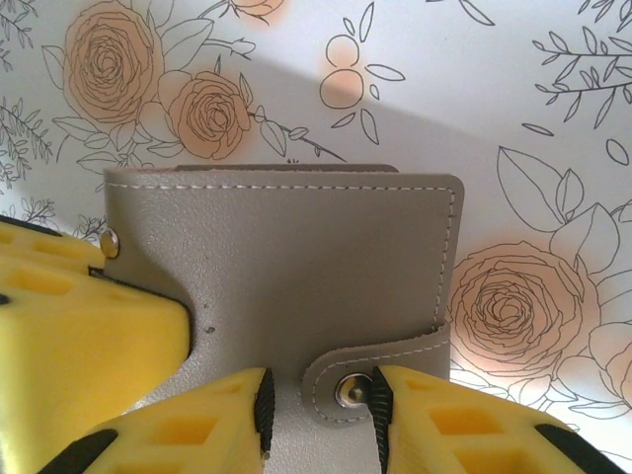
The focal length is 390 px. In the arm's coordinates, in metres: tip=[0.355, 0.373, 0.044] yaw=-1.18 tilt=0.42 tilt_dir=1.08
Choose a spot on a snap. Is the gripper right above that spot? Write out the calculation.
Snap: at (349, 390)
Going straight down, the gripper lands at: (323, 383)
Error right in the image ≈ 0.006 m
Error up in the image ≈ 0.000 m
Image right, in the arm's axes = (cos(yaw), sin(yaw)) = (cos(-1.18), sin(-1.18)) = (0.381, -0.925)
Image up, in the arm's axes = (-sin(yaw), cos(yaw)) = (0.925, 0.381)
Move = error right * image right + error up * image up = 0.006 * (0.381, -0.925) + 0.000 * (0.925, 0.381) = (0.002, -0.006) m
New position = tip + move = (0.355, 0.373) + (0.002, -0.006) = (0.357, 0.367) m
Distance to move = sqrt(0.002^2 + (-0.006)^2) = 0.006 m
Lined up (within 0.02 m)? 0.006 < 0.02, so yes
